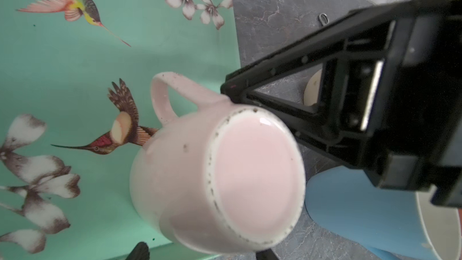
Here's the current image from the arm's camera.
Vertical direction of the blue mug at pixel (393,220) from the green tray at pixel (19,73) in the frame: down
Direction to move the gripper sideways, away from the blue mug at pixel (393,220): left.
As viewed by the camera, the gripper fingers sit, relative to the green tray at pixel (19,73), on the right.
